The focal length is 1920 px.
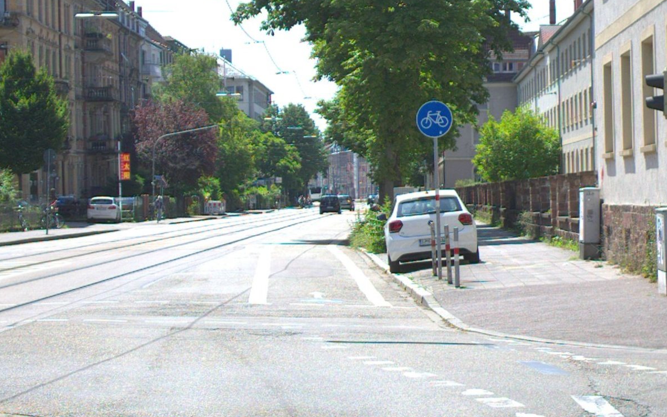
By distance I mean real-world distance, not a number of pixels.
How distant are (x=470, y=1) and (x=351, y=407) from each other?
38610 mm

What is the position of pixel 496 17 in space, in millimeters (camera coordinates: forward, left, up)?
(58682, -4990, 5814)

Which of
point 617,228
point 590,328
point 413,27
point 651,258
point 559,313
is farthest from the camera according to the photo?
point 413,27

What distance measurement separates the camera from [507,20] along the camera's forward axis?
193 feet

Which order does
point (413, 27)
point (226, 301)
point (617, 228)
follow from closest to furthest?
point (226, 301), point (617, 228), point (413, 27)

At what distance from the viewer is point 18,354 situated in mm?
17892

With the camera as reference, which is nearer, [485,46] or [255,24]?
[485,46]

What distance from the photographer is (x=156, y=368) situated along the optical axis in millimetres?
16716

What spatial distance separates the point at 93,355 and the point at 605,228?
59.6 feet

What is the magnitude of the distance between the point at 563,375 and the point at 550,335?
17.4 feet

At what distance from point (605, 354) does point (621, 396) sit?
14.6 feet

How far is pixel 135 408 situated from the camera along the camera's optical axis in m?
13.3

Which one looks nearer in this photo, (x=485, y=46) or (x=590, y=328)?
(x=590, y=328)

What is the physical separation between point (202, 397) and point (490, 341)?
21.2 ft

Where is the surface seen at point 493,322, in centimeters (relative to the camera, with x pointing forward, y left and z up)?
(2307, -193, -136)

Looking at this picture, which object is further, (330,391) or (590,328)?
(590,328)

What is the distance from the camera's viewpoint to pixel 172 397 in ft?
46.4

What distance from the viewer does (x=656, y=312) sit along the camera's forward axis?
73.0 feet

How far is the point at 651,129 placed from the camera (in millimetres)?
29564

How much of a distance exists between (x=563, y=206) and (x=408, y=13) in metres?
6.99

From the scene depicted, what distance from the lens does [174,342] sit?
19.4m

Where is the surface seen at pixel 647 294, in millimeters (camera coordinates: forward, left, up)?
(24746, -4067, -1107)

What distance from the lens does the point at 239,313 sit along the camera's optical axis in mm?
24186
